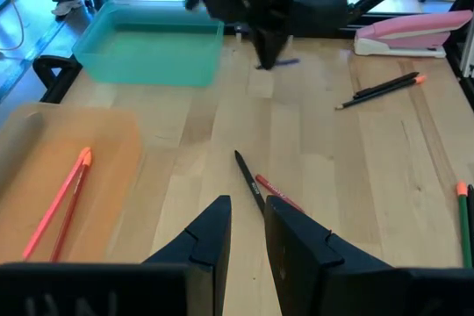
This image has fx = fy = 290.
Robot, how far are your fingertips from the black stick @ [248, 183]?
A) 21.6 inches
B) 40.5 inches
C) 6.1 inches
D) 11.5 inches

D) 11.5 inches

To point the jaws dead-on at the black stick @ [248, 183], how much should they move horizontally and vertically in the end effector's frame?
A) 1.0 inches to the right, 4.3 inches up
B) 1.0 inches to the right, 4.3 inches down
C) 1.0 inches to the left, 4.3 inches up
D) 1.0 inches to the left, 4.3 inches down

B) 1.0 inches to the right, 4.3 inches down

